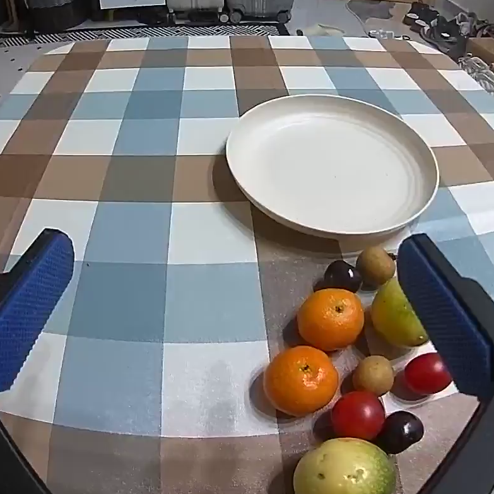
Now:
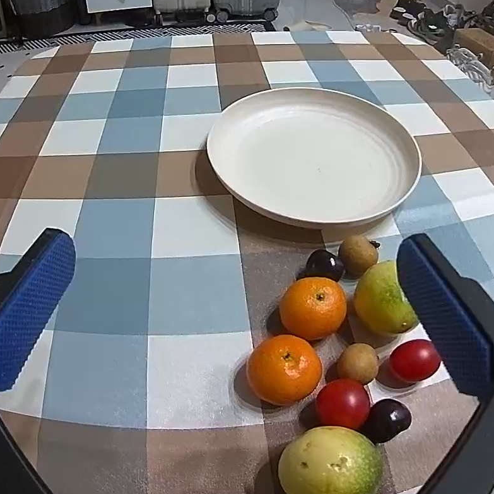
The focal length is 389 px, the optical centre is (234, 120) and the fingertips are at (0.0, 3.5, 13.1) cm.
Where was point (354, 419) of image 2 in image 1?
[369, 430]
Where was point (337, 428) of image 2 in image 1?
[353, 440]
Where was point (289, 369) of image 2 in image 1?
[307, 380]
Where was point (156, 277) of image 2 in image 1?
[172, 283]
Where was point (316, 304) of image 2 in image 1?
[334, 315]
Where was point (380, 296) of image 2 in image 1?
[397, 308]
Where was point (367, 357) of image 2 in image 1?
[383, 369]
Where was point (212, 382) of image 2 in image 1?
[227, 391]
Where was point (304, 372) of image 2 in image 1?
[321, 383]
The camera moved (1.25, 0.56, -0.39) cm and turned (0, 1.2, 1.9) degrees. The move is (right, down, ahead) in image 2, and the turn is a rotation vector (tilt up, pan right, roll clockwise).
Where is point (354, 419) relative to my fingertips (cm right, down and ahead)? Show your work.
In image 1: (369, 430)
Lens distortion: too large to triangulate
Estimated depth: about 17.5 cm
Right of the camera: about 7.3 cm
Down from the camera: about 18.1 cm
Offset = (right, down, depth) - fingertips = (7.3, 18.1, 17.5) - (0.0, 3.5, 13.1) = (7.3, 14.6, 4.4) cm
If I closed now, would that point be between the fingertips? no
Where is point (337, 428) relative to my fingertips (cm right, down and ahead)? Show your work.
In image 1: (353, 440)
Lens distortion: too large to triangulate
Estimated depth: about 16.3 cm
Right of the camera: about 5.9 cm
Down from the camera: about 17.5 cm
Offset = (right, down, depth) - fingertips = (5.9, 17.5, 16.3) - (0.0, 3.5, 13.1) = (5.9, 14.0, 3.2) cm
If I closed now, would that point be between the fingertips? no
